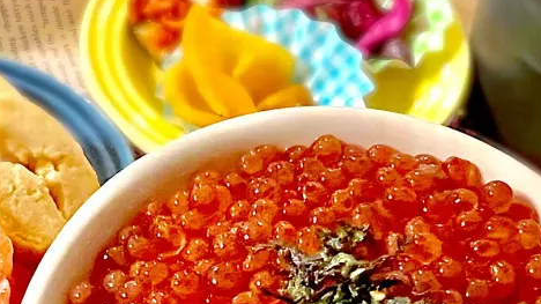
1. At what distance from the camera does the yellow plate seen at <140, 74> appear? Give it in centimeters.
~32.2 centimeters.
